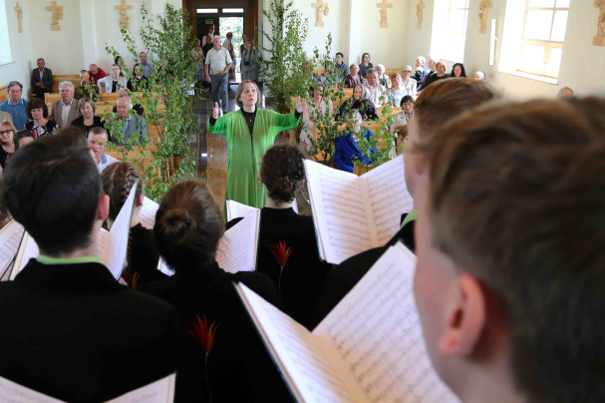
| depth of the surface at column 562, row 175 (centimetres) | 152 |
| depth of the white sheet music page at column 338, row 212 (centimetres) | 255 |
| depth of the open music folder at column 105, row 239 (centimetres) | 270 |
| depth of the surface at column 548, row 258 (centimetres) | 153 |
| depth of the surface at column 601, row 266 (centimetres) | 152 |
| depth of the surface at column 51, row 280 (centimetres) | 215 |
